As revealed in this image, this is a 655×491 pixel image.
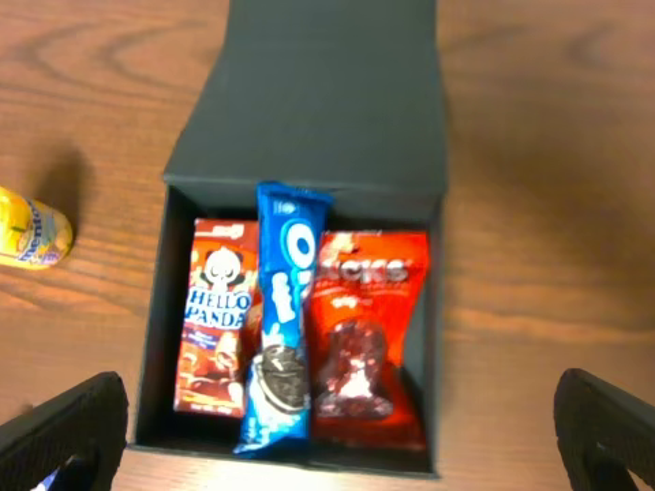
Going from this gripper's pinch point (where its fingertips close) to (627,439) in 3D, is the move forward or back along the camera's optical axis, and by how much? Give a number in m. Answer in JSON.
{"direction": "back", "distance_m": 0.024}

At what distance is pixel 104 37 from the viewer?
0.441m

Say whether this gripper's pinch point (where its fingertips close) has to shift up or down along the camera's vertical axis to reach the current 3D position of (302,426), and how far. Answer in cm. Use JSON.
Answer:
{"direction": "down", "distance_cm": 8.3}

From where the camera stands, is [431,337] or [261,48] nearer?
[431,337]

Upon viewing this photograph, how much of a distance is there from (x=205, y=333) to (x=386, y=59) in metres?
0.275

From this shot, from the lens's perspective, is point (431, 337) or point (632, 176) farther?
point (632, 176)

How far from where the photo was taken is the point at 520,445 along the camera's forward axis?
0.334m

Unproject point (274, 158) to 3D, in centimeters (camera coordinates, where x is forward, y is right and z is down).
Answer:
(31.9, -3.8, -6.2)

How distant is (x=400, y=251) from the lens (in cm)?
33.0

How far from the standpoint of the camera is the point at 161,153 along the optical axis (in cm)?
41.0

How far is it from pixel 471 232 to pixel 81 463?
0.333 meters

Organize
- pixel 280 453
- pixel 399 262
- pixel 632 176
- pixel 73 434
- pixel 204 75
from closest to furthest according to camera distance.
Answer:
pixel 73 434, pixel 280 453, pixel 399 262, pixel 632 176, pixel 204 75

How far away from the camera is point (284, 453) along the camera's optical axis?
0.281 metres

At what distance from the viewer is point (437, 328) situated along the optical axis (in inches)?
11.44

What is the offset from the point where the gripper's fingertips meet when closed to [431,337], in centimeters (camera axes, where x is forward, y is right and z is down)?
(21.1, 7.1, 2.9)

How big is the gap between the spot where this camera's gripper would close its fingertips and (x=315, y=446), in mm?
221

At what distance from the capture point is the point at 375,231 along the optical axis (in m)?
0.348

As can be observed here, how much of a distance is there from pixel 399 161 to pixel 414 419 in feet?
0.597

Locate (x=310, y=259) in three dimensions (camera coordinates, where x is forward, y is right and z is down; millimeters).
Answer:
(300, -11, 10)

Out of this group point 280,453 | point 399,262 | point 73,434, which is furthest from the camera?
point 399,262

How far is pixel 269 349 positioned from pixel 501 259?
7.98 inches

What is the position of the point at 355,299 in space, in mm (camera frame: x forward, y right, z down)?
(324, 21, 39)

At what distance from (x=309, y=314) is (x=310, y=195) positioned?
88mm

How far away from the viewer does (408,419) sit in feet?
1.017

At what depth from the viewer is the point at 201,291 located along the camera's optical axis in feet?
1.058

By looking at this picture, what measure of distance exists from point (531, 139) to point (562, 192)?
0.053 metres

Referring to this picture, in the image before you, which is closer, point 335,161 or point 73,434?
point 73,434
